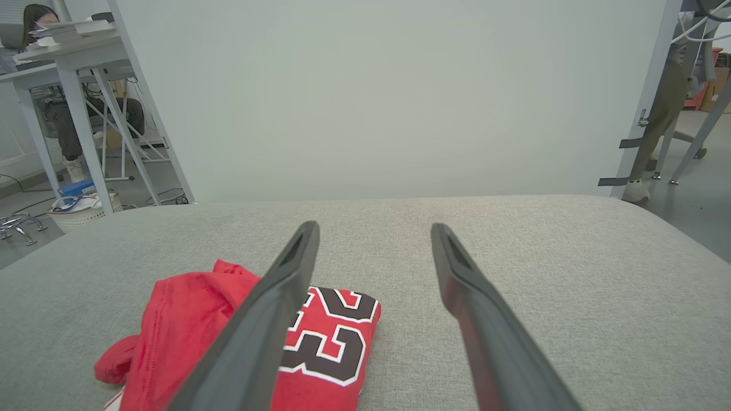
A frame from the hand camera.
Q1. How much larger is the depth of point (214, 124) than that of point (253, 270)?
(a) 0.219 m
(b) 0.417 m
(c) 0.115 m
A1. b

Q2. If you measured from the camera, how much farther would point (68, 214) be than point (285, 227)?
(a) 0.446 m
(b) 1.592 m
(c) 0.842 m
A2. c

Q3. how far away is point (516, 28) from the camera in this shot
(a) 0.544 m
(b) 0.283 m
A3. a

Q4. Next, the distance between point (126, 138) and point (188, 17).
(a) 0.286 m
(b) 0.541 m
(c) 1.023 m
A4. c

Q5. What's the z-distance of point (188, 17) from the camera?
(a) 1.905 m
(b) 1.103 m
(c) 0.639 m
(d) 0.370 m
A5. c

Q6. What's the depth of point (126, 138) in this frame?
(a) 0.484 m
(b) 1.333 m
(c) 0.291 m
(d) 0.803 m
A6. b

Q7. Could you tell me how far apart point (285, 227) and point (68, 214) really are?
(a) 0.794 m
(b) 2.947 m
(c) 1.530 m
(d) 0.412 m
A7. c

